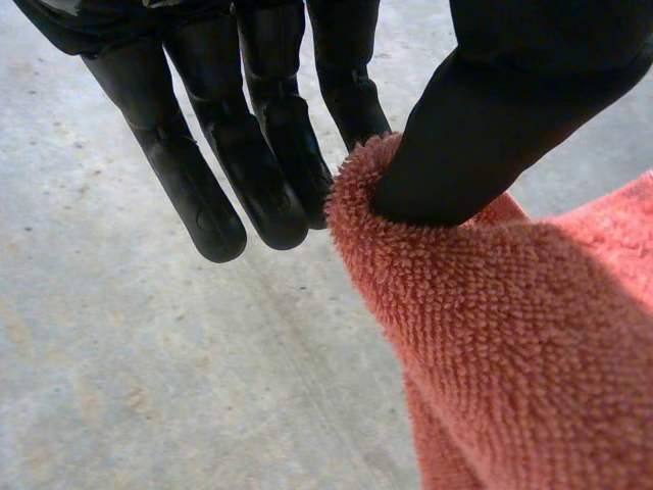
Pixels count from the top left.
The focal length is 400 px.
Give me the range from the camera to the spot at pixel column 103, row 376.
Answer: Approximately 626 millimetres
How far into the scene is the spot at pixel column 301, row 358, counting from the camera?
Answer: Approximately 707 millimetres
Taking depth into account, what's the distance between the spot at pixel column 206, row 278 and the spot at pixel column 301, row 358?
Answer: Approximately 220 millimetres
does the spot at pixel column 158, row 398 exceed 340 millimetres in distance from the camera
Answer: Yes
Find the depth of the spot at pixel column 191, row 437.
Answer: Approximately 631 millimetres
